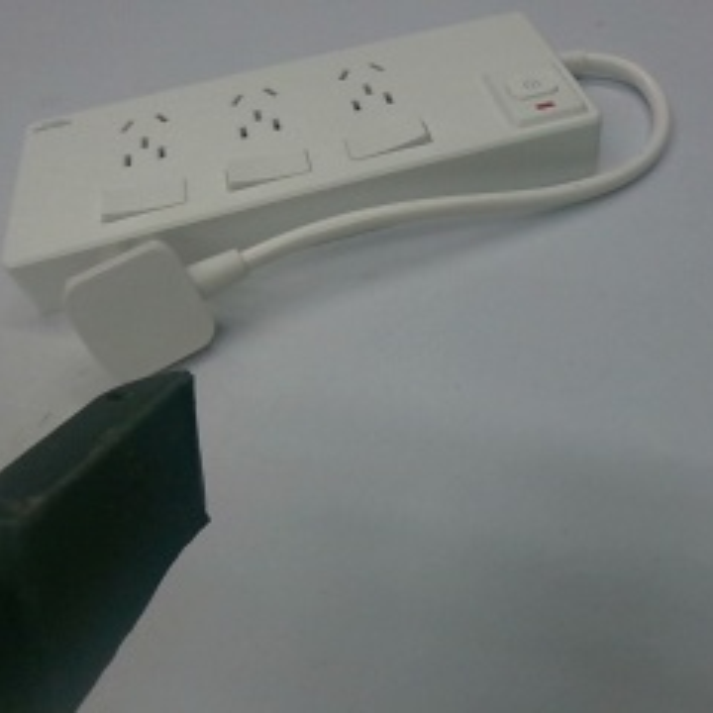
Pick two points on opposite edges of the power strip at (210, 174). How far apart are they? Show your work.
Actual span ≈ 20.9 cm
Endpoints: (10, 225), (575, 83)
Span in the image = √((575 - 10)² + (225 - 83)²) = 583 px
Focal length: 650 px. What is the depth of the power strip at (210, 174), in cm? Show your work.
Distance = focal length · actual span / span in the image = 650 · 20.9 / 583 = 23.3 cm
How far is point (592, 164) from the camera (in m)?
0.24
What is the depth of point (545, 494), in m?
0.17
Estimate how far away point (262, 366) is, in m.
0.21
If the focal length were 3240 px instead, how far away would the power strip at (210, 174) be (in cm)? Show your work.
Distance = focal length · actual span / span in the image = 3240 · 20.9 / 583 = 116.2 cm
